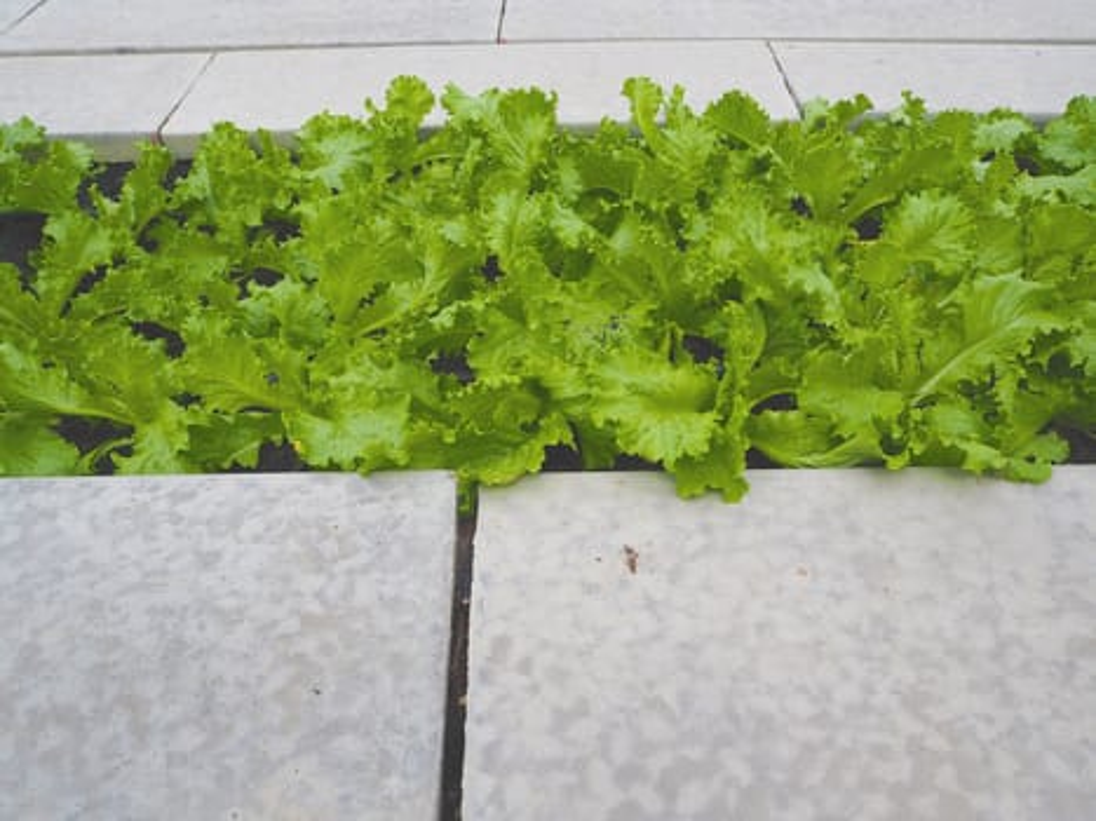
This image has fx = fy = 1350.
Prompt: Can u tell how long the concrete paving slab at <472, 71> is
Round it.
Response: Around 0.6 metres.

